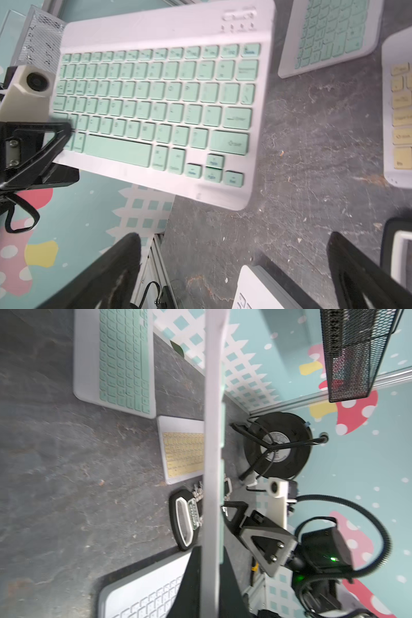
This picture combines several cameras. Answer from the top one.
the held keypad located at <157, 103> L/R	Left
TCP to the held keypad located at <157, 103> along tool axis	0.099m
